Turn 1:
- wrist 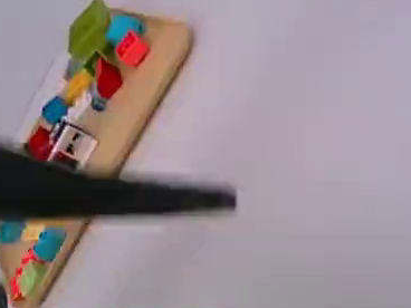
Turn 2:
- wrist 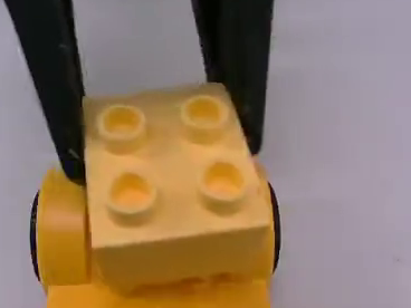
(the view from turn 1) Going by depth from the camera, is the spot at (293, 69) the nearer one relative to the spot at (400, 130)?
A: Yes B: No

B

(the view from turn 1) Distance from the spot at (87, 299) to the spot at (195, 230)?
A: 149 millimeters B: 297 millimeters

A

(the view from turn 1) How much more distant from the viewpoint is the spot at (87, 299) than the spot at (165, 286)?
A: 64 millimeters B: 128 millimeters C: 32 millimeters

A

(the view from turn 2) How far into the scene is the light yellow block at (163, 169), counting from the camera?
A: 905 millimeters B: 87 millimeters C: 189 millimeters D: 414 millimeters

B

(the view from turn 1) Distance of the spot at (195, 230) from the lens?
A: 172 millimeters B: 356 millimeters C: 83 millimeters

B

